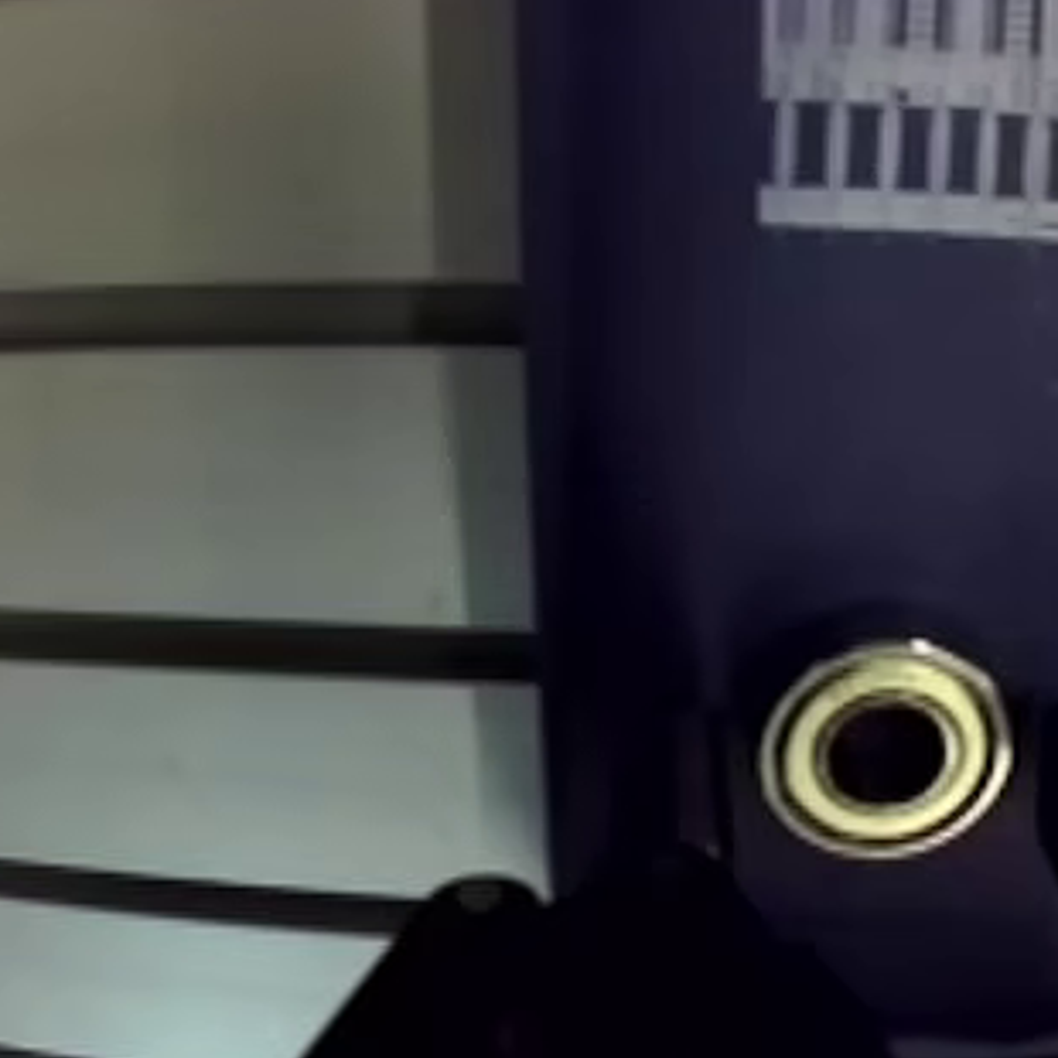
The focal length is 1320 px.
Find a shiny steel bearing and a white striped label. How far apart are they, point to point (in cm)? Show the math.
Shiny steel bearing: pixel (813, 755), depth ~ 17.3 cm
White striped label: pixel (960, 114), depth ~ 14.3 cm
Offset across the image ~ 7.9 cm
Depth offset = 17.3 - 14.3 = 3.0 cm
Distance = sqrt(offset across the image**2 + depth offset**2) = sqrt(7.9**2 + 3.0**2) = 8.5 cm
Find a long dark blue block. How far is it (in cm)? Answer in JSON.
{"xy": [1028, 418], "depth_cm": 16.1}
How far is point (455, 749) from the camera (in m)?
0.19
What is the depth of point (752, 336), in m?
0.16
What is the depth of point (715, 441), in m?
0.16
